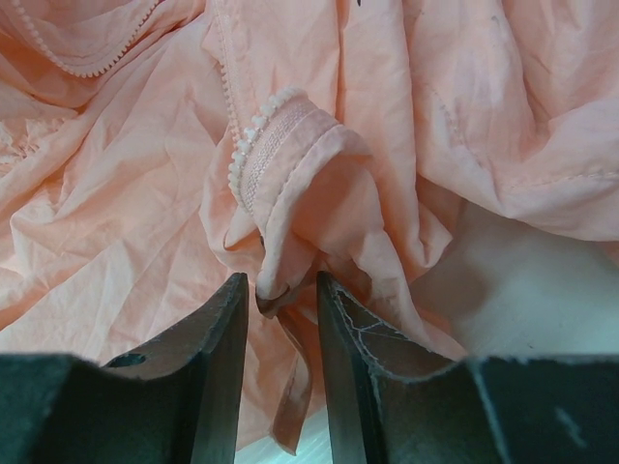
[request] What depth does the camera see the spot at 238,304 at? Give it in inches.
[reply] About 4.5 inches.
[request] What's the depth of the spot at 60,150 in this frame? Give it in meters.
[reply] It's about 0.231 meters away.
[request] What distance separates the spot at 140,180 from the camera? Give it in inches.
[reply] Approximately 8.5 inches.
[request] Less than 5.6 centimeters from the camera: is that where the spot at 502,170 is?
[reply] Nope
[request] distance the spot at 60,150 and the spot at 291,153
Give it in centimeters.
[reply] Roughly 18.7 centimeters in a straight line.
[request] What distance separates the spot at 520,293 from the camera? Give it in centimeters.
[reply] It's 16.0 centimeters away.
